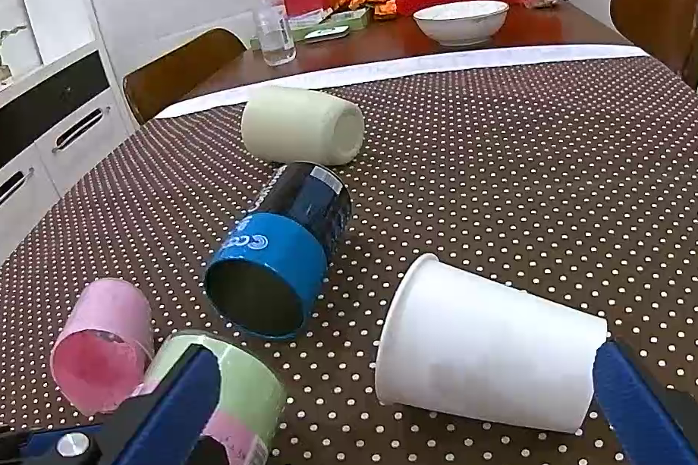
Question: Need depth of the blue-and-black cup at [266, 274] from the camera.
A. 9 centimeters
B. 25 centimeters
C. 15 centimeters
Answer: B

Question: The blue-and-black cup at [266, 274]: how wide?
A. 3 centimeters
B. 6 centimeters
C. 2 centimeters
Answer: B

Question: what depth is the white bowl at
A. 102 centimeters
B. 73 centimeters
Answer: B

Question: Camera-to-white paper cup at [473, 346] range?
A. 18 centimeters
B. 33 centimeters
Answer: A

